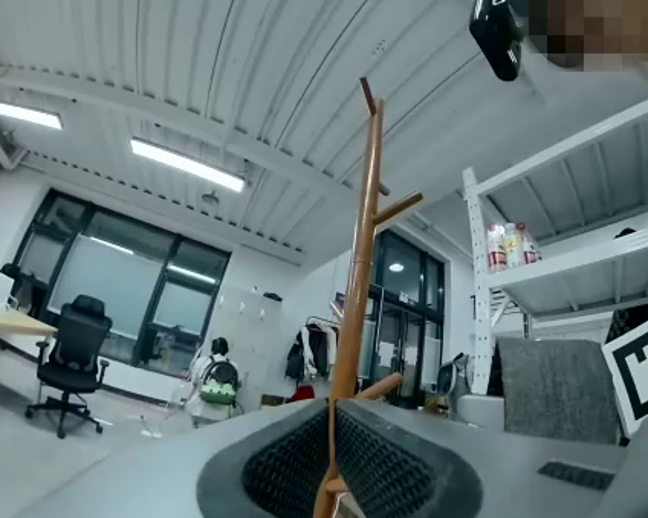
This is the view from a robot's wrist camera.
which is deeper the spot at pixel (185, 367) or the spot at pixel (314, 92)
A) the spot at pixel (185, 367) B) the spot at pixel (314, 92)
A
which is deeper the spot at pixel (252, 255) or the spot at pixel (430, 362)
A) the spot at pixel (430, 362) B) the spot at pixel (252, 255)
A
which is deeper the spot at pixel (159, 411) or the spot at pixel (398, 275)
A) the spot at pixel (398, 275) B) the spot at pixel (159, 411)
A
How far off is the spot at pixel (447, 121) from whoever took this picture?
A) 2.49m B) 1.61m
B
